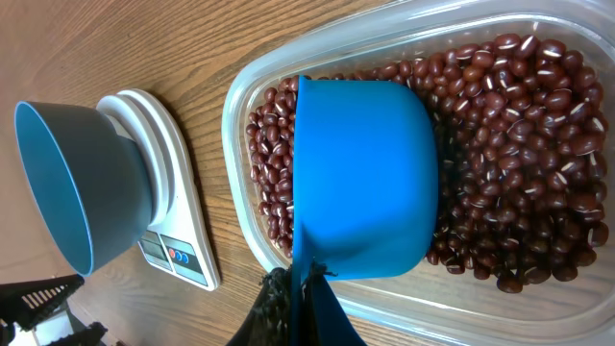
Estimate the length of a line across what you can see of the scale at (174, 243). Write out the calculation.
Actual size ≈ 22.0 cm
Edge pixels: (129, 89), (189, 282)
Size in the image = sqrt((189 - 129)^2 + (282 - 89)^2) = 202 px
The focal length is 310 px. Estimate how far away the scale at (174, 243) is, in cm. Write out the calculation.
Distance from the camera = focal length * actual size / size in the image = 310 * 22.0 / 202 = 33.8 cm
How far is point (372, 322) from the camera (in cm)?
22.8
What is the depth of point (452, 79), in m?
0.110
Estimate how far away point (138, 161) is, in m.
0.283
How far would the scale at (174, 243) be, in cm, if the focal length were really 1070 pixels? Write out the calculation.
Distance from the camera = focal length * actual size / size in the image = 1070 * 22.0 / 202 = 116.5 cm
